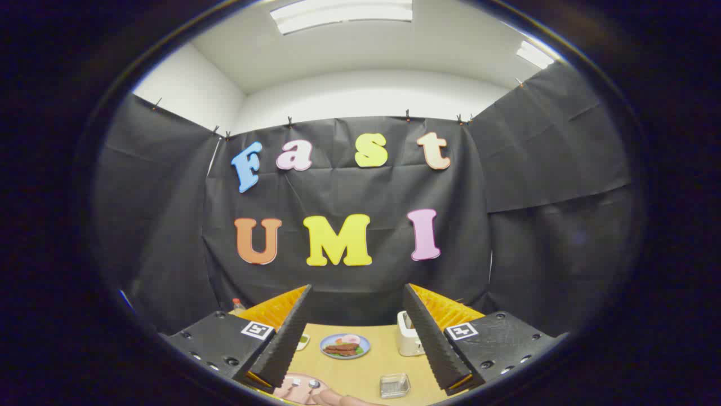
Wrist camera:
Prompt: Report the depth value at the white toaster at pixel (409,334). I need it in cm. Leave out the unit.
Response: 46.0

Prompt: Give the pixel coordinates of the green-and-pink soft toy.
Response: no green-and-pink soft toy in this image

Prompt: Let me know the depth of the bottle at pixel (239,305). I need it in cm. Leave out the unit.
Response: 54.1

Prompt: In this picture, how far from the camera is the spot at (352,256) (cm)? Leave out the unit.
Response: 87.6

